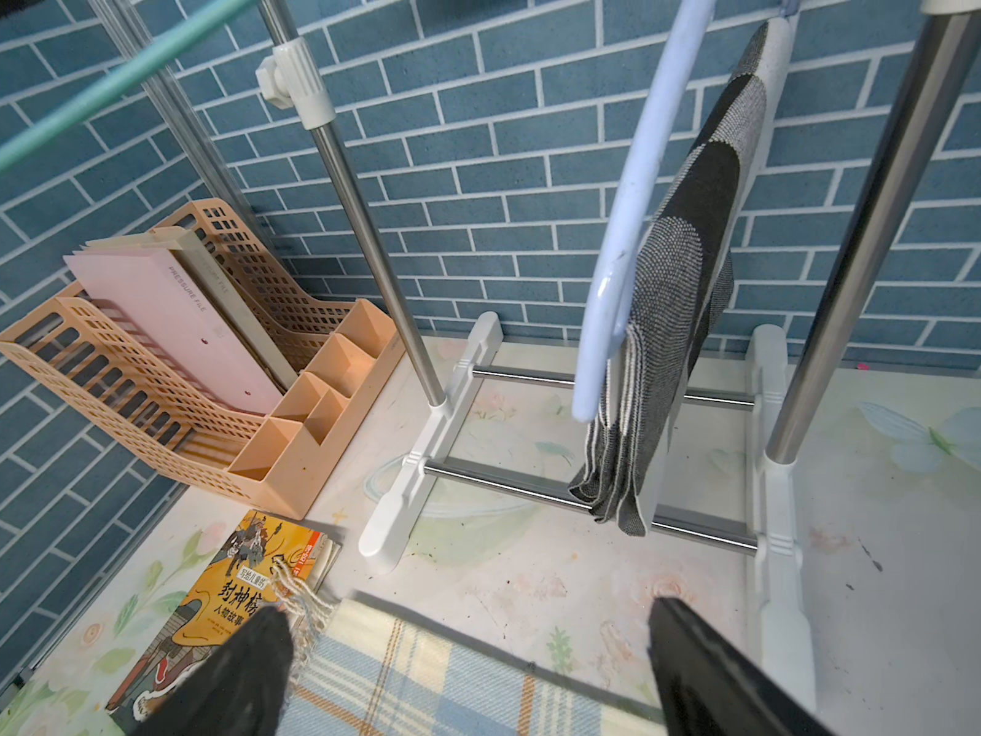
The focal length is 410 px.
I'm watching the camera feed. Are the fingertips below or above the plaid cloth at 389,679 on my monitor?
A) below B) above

B)

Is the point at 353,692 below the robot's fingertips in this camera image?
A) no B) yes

B)

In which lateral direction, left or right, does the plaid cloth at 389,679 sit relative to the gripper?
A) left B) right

A)

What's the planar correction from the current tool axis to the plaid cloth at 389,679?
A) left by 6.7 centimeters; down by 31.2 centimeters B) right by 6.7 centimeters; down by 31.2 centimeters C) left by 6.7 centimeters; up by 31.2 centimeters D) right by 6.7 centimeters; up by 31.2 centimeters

A)

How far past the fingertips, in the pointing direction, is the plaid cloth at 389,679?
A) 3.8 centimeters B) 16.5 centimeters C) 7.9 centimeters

B)

